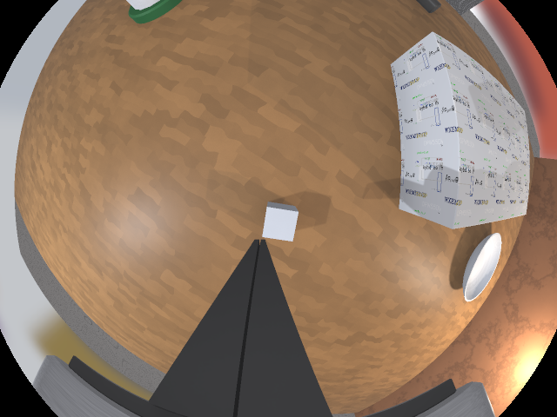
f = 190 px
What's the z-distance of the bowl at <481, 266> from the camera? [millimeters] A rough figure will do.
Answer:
197 mm
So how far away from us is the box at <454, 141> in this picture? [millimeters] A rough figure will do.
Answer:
88 mm
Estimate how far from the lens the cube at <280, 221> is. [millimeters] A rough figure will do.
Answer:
147 mm
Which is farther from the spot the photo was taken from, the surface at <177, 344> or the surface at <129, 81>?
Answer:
the surface at <177, 344>
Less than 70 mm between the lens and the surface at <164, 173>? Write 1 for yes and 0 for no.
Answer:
0
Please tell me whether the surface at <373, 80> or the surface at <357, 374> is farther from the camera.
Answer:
the surface at <357, 374>
